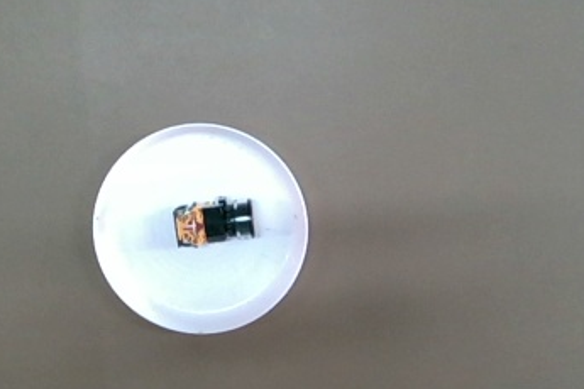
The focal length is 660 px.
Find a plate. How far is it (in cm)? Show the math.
Location: (219, 286)
Edges: (93, 228), (307, 228)
Span in the image = 307 - 93 = 214 px
Physical span ≈ 18.5 cm
Distance = focal length * physical span / span in the image = 660 * 18.5 / 214 = 57.1 cm
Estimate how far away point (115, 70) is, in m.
0.557
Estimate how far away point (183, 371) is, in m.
0.609
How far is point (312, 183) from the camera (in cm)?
57.8
